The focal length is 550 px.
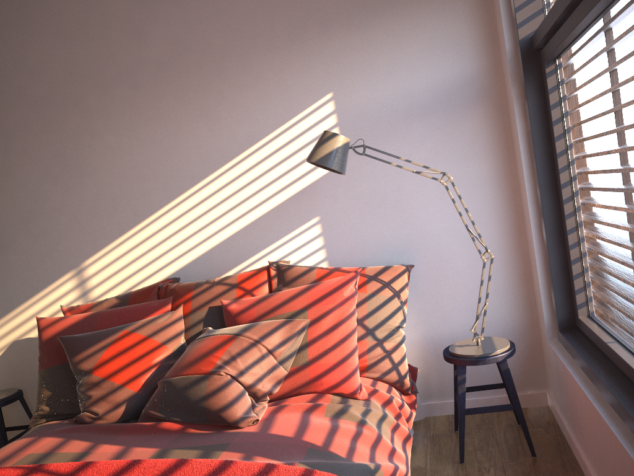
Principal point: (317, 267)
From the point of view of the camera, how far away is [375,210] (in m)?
3.01

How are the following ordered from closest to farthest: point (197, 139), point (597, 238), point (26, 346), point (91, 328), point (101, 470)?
point (101, 470)
point (597, 238)
point (91, 328)
point (197, 139)
point (26, 346)

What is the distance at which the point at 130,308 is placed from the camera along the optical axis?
292 cm

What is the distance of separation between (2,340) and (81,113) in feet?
5.27

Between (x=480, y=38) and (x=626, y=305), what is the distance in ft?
5.08

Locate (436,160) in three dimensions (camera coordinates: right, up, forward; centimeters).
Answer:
(63, 57, 290)

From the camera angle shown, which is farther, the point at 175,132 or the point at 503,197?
the point at 175,132

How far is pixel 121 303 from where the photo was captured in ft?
10.2

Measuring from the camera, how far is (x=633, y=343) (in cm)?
197

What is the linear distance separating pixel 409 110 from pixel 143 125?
153 centimetres

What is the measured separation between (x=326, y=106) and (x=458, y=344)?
1.44 meters

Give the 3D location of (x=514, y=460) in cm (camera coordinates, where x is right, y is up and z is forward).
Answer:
(89, -87, 248)

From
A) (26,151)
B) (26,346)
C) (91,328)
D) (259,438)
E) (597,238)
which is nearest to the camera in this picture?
(259,438)

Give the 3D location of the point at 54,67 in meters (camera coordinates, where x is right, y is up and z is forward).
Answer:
(-1.57, 1.20, 3.27)

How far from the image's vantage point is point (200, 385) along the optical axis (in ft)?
7.13

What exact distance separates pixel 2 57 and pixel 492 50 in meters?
2.86

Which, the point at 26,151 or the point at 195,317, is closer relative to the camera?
the point at 195,317

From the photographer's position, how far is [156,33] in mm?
3110

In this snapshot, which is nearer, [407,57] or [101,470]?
[101,470]

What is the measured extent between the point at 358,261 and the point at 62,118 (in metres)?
1.98

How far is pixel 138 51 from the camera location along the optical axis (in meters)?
3.15

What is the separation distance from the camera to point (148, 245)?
332 cm

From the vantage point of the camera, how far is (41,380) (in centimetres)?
276
